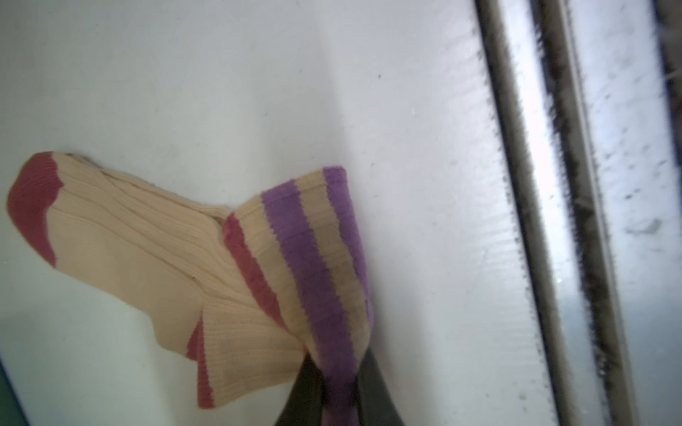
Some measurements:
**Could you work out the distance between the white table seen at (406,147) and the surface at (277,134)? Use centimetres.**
About 6.1 cm.

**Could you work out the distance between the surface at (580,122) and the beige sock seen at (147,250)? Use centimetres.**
About 21.1 cm.

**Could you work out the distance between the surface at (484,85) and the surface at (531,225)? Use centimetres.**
About 5.3 cm.

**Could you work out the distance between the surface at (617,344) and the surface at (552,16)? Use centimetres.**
About 11.3 cm.

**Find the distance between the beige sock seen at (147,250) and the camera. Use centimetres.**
Around 14.0 cm.

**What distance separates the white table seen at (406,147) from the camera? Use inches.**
The camera is 3.9 in from the white table seen at (406,147).

